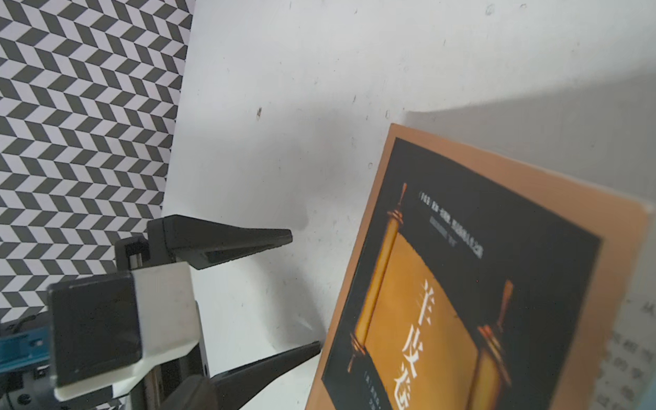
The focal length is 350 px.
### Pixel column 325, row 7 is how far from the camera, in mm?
237mm, roughly.

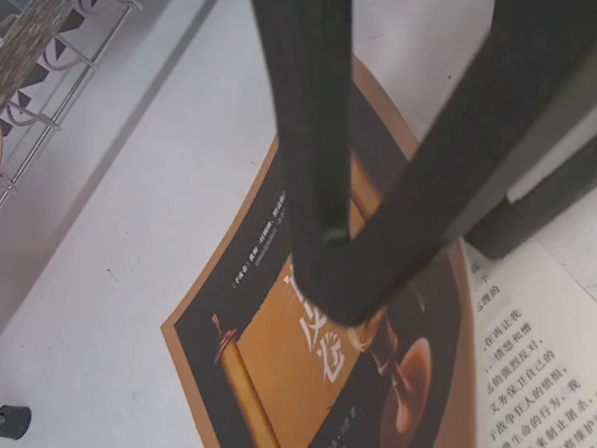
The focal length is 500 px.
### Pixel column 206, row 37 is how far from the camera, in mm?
333mm, roughly.

